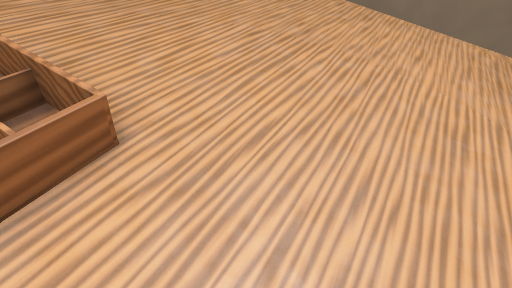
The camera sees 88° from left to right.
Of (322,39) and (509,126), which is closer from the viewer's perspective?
(509,126)

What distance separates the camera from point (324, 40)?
0.73 metres

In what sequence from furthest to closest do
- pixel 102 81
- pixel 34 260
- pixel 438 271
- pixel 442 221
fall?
1. pixel 102 81
2. pixel 442 221
3. pixel 438 271
4. pixel 34 260

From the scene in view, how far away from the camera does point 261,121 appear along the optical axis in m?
0.44

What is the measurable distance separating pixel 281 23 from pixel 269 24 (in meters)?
0.04

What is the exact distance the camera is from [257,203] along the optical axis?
1.077 ft

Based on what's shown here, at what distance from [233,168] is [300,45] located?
45.4 centimetres

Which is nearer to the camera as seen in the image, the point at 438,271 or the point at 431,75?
the point at 438,271

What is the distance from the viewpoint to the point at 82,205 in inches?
11.34

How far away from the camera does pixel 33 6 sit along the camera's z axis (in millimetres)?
581

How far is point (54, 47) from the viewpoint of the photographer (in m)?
0.49

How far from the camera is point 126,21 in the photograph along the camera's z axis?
23.94 inches

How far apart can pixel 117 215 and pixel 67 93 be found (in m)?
0.17

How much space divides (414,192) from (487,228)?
99mm

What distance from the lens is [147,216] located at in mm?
292

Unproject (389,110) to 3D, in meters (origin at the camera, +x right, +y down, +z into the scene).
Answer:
(0.268, -0.067, 0.536)

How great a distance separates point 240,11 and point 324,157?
1.872 ft

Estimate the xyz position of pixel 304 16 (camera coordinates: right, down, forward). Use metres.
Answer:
(0.154, -0.404, 0.846)

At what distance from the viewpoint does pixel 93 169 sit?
322 millimetres

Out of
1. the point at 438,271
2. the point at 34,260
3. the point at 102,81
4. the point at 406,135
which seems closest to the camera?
the point at 34,260

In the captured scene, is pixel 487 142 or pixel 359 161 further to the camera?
pixel 487 142

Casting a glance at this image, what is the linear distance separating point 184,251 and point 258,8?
0.77 m

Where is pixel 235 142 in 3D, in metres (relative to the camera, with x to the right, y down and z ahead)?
(-0.030, -0.002, 0.396)
